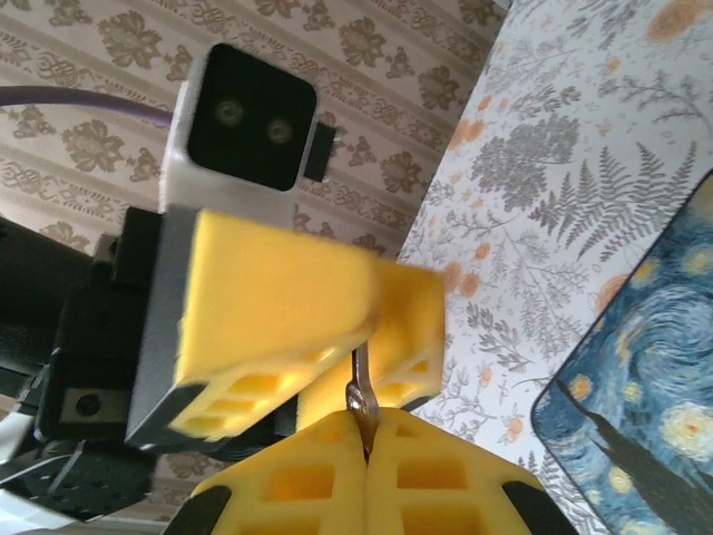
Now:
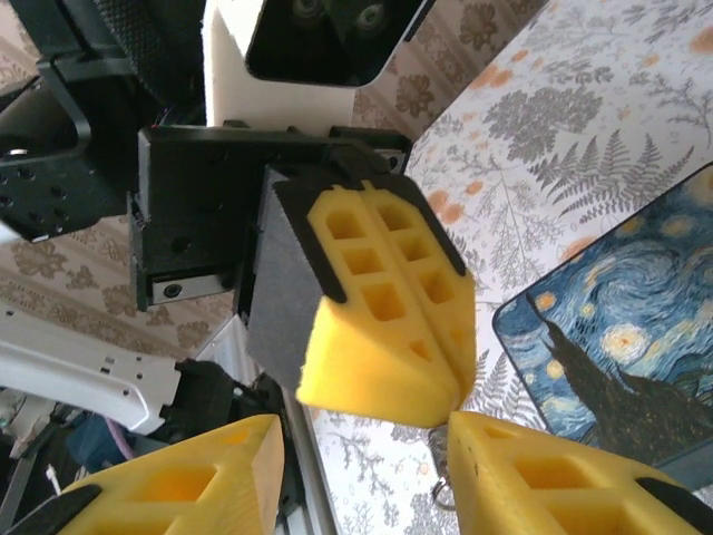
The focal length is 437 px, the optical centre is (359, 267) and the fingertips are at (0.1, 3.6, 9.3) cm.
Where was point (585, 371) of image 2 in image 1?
[657, 479]
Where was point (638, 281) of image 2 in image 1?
[680, 341]
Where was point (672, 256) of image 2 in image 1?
[708, 301]
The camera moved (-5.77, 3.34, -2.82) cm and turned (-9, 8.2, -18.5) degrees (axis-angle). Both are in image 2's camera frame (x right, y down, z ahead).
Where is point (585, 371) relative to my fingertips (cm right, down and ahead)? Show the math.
Match in image 1: (657, 479)
Lens distortion: small
With the camera's turn undone = (657, 479) rotated by (9, -8.2, 18.5) degrees = (498, 451)
Disparity in x = 498 − 585 = -87 px
Pixels from centre = 498 − 359 = 139 px
Depth = (focal length × move right − pixels from centre × move ahead) / disparity = (437 × (-5.77) − 139 × (-2.82)) / (-87) = (-2521.49 − (-391.98)) / (-87) = -2129.51 / (-87) = 24.5 cm
Right of the camera = (x − centre x) × depth / focal length = (585 − 359) × 24.5 / 437 = 12.7 cm
Down from the camera = (y − centre y) × depth / focal length = (371 − 267) × 24.5 / 437 = 5.8 cm
From the fingertips = (right, down, depth) − fingertips = (12.7, 5.8, 24.5) − (0.1, 3.6, 9.3) = (12.6, 2.2, 15.2) cm
Between the fingers? no
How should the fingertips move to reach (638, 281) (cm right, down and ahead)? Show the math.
Match in image 1: (680, 341)
Lens distortion: small
With the camera's turn undone = (680, 341) rotated by (9, -8.2, 18.5) degrees = (562, 347)
Disparity in x = 562 − 638 = -76 px
Pixels from centre = 562 − 359 = 203 px
Depth = (focal length × move right − pixels from centre × move ahead) / disparity = (437 × (-5.77) − 203 × (-2.82)) / (-76) = (-2521.49 − (-572.46)) / (-76) = -1949.03 / (-76) = 25.6 cm
Right of the camera ≈ 16.5 cm
Down from the camera ≈ 0.8 cm
From the fingertips = (right, down, depth) − fingertips = (16.5, 0.8, 25.6) − (0.1, 3.6, 9.3) = (16.4, -2.8, 16.3) cm
Between the fingers? no
